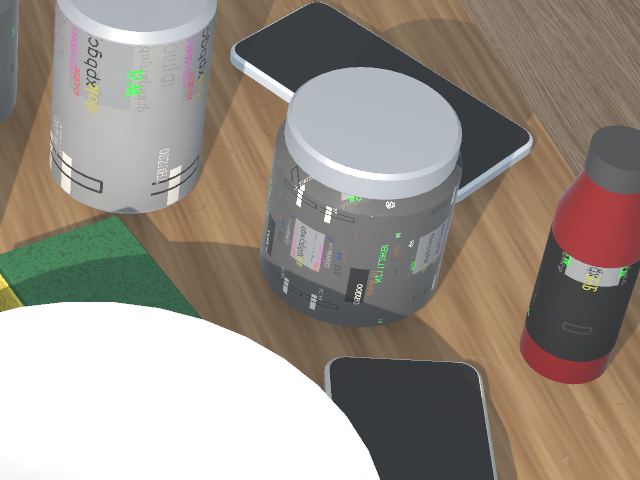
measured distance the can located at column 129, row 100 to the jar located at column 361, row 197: 121 mm
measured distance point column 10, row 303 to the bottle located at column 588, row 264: 256 mm
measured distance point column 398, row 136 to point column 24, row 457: 219 mm
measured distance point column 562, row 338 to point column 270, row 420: 188 mm
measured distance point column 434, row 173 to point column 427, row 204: 16 mm
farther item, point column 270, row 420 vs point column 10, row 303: point column 10, row 303
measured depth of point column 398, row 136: 848 mm
